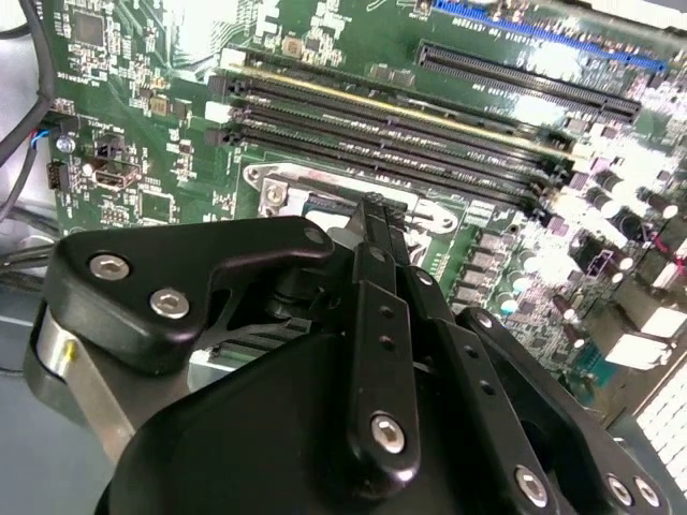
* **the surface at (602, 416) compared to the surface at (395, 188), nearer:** The surface at (395, 188).
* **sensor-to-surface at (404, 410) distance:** 6.8 centimetres.
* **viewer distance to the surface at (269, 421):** 6.4 centimetres.
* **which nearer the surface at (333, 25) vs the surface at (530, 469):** The surface at (530, 469).
